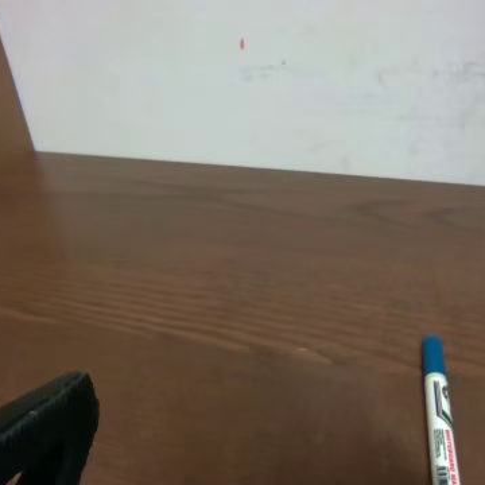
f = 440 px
1. The blue marker sideways from the fingers: how far in cm?
8.8 to the right
2. How far is the blue marker displaced vertically from the end effector's aim, in the end effector frame in cm?
14.1 down
3. Let me know the depth of the blue marker. Measure in cm.
26.2
